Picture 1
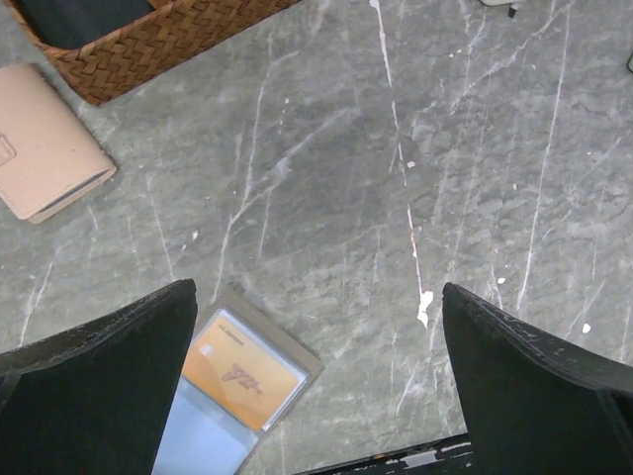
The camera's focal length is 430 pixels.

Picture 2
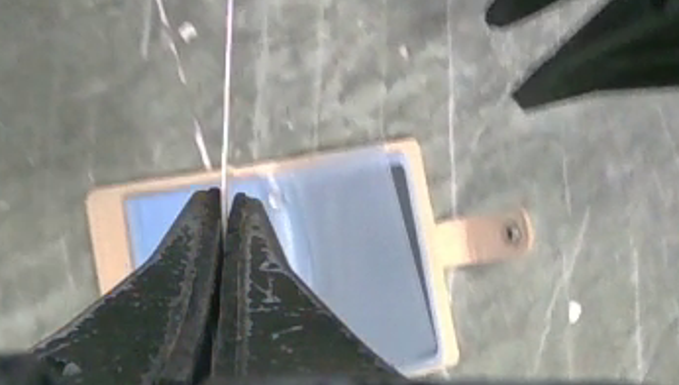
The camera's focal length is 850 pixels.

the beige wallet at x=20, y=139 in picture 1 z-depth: 32.4 cm
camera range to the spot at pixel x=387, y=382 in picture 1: 37.8 cm
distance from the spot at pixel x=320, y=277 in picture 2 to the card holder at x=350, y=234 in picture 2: 2.4 cm
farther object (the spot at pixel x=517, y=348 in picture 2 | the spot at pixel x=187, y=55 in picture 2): the spot at pixel x=517, y=348 in picture 2
